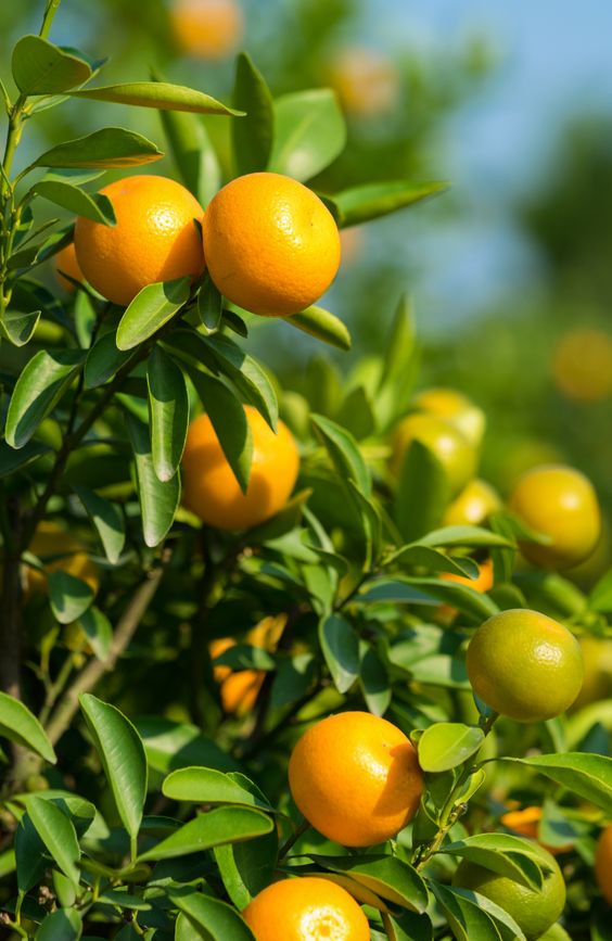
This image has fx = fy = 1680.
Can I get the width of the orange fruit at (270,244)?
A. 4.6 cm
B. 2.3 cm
A.
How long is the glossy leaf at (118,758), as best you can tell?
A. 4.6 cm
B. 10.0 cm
A.
